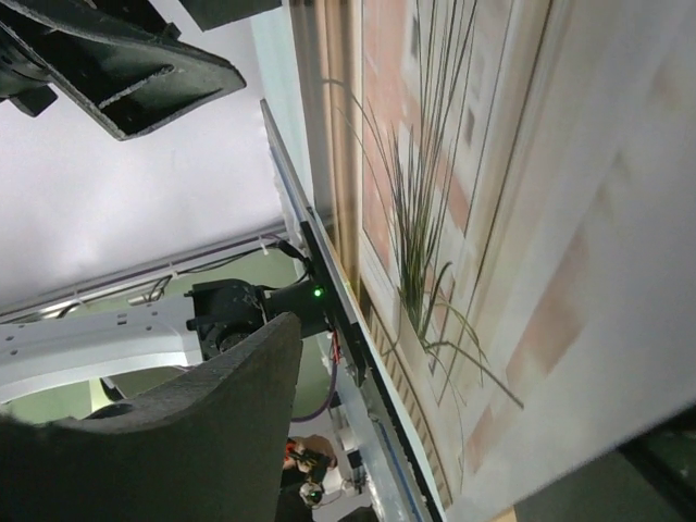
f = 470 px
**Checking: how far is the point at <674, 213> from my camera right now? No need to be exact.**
7cm

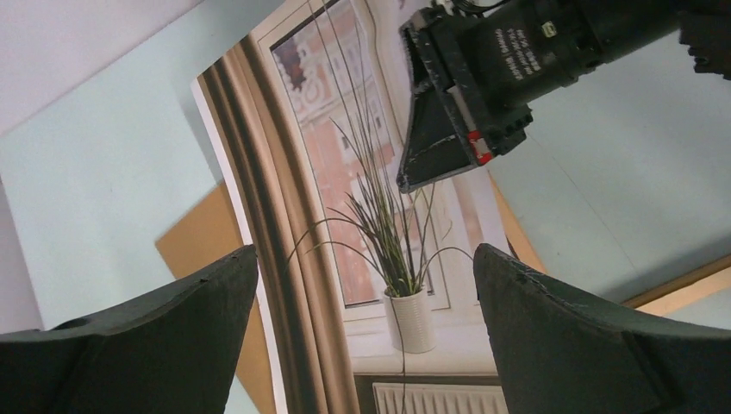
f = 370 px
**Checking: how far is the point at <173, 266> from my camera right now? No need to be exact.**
47cm

